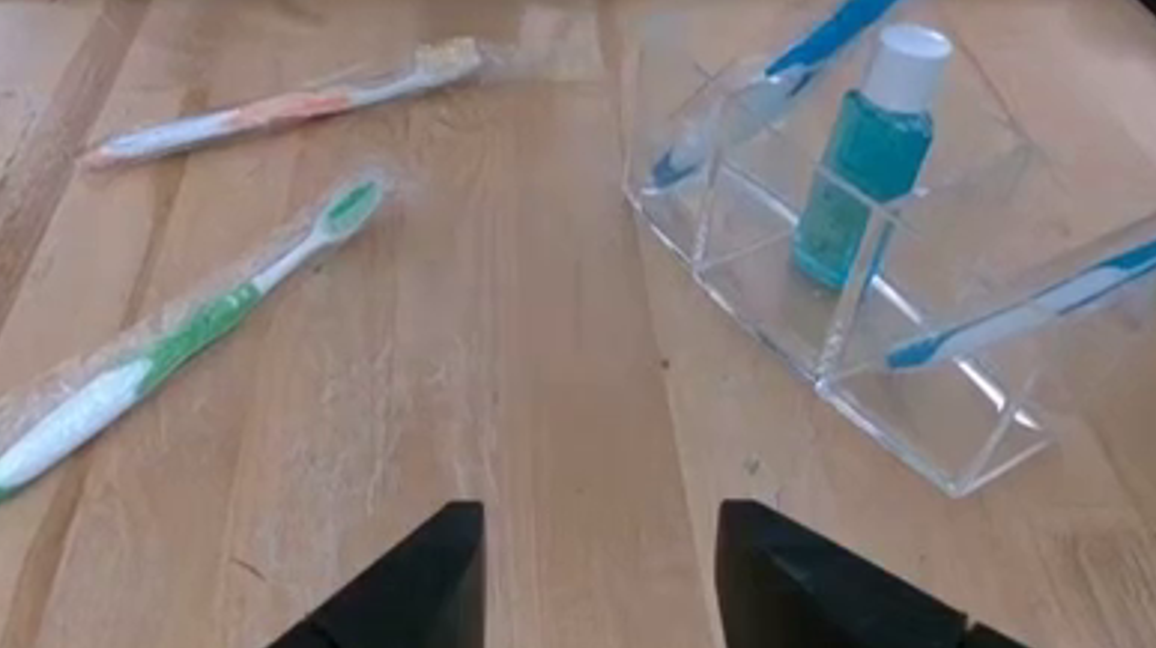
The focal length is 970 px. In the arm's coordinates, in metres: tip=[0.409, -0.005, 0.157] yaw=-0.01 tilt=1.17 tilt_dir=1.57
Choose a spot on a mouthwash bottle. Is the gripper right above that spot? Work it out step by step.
Mouthwash bottle: pixel (864, 153)
Where the gripper would land: below the image
Offset right in the image ≈ 0.103 m
Offset up in the image ≈ 0.207 m
Image right, in the arm's axes = (cos(yaw), sin(yaw)) = (cos(-0.01), sin(-0.01)) = (1.000, -0.010)
Image up, in the arm's axes = (-sin(yaw), cos(yaw)) = (0.010, 1.000)
Move = offset right * image right + offset up * image up = 0.103 * (1.000, -0.010) + 0.207 * (0.010, 1.000) = (0.105, 0.206) m
Target = tip + move = (0.409, -0.005) + (0.105, 0.206) = (0.514, 0.201) m
Length of the move = sqrt(0.105^2 + 0.206^2) = 0.231 m
Lined up (within 0.02 m)? 0.231 >= 0.02, so no
